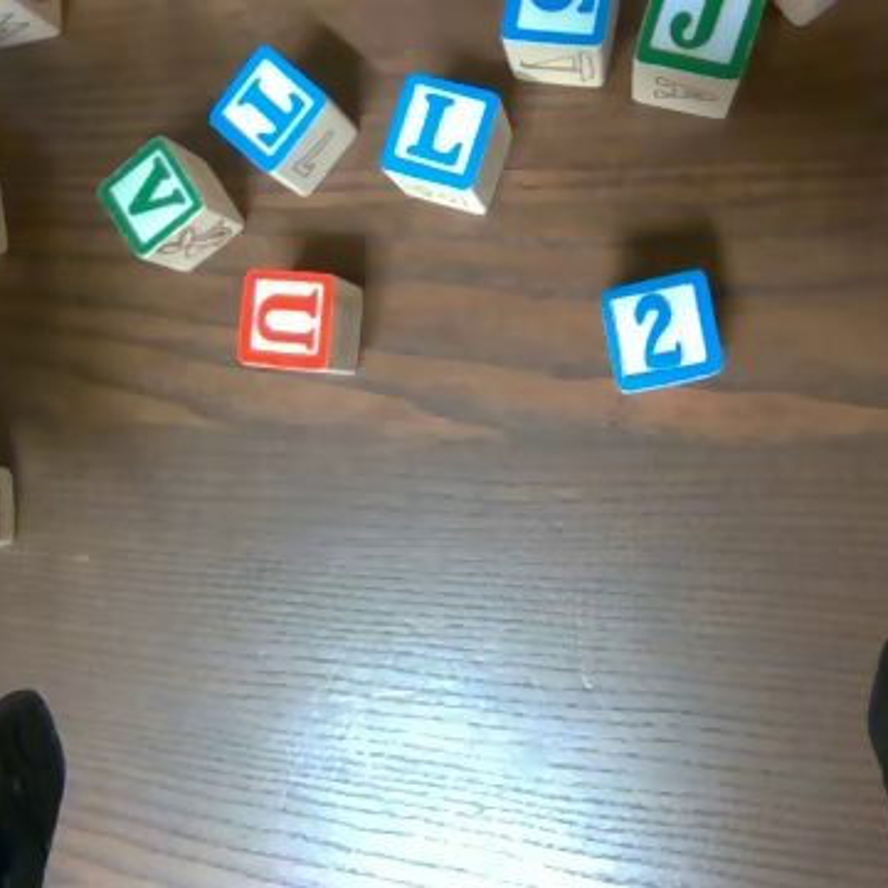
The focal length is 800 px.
1. Does a forward translation of 80 millimetres carry the gripper's fingertips past the point level with the blue-bordered cube near (667, 349)? (Y/N)
N
2. In terms of horizontal position, is the gripper to the right of the block near (277, 119)? (Y/N)
Y
3. To get the block near (277, 119) onto the blue-bordered cube near (667, 349), is the required image direction down or up?
down
4. For a robot that picked up the blue-bordered cube near (667, 349), which way would it carry it to reach the block near (277, 119), left or right in the frame?
left
